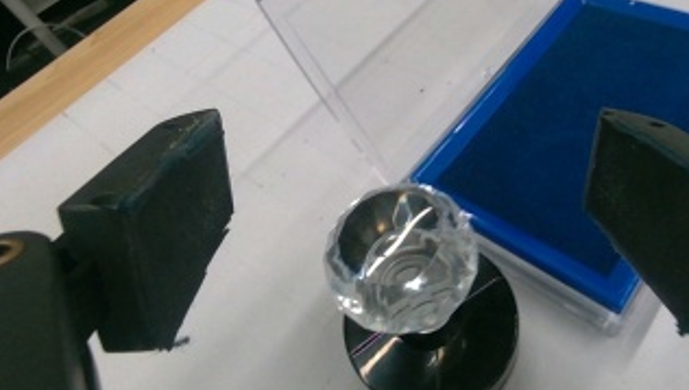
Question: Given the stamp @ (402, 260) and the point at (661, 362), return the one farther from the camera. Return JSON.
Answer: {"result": "point at (661, 362)"}

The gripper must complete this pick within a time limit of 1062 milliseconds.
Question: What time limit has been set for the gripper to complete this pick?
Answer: The time limit is 1062 milliseconds.

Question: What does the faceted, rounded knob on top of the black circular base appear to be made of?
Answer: Clear glass or plastic

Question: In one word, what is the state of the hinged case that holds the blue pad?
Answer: Open

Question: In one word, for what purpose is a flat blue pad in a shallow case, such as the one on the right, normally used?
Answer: Inking

